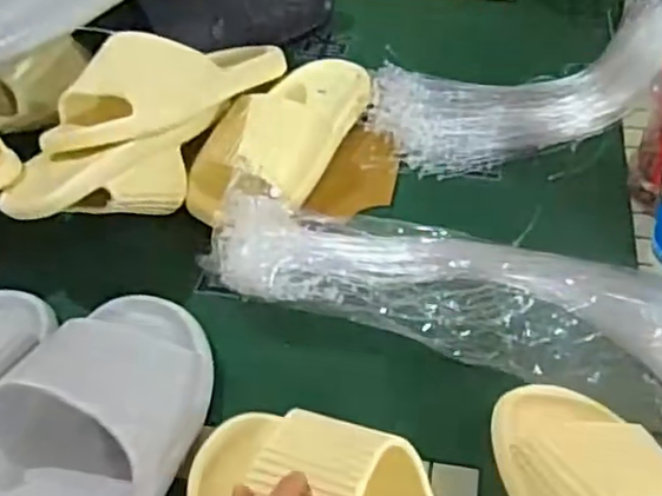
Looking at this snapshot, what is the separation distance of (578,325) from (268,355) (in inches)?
8.52

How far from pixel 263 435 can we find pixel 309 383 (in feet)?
0.262

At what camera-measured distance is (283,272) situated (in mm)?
536

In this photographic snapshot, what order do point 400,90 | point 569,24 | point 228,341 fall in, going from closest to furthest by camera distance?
point 228,341, point 400,90, point 569,24

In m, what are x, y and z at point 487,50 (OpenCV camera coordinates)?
(0.171, -0.216, 0.825)

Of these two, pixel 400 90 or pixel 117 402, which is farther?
pixel 400 90

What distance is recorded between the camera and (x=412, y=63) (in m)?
0.805

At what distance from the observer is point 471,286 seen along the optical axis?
1.802 ft

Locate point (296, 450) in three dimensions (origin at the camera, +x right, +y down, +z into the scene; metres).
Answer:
(-0.019, 0.116, 0.439)

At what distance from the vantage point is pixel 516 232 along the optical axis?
0.632 metres

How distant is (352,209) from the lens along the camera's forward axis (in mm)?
654

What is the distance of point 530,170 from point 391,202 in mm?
133

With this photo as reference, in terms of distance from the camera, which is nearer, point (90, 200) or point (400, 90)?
point (90, 200)

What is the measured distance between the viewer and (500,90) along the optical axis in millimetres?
767

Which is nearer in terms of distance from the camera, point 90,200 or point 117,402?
point 117,402

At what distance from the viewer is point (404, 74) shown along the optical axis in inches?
30.70

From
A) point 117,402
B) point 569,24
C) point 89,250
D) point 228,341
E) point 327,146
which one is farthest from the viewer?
point 569,24

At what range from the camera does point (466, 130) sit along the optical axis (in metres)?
0.704

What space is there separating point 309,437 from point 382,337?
4.52 inches

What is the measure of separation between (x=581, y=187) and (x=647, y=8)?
0.345 m

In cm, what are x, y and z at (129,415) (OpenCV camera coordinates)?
(-11.9, 9.9, 45.9)

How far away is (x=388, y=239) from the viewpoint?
0.570 m

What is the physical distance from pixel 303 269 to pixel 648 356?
238 mm
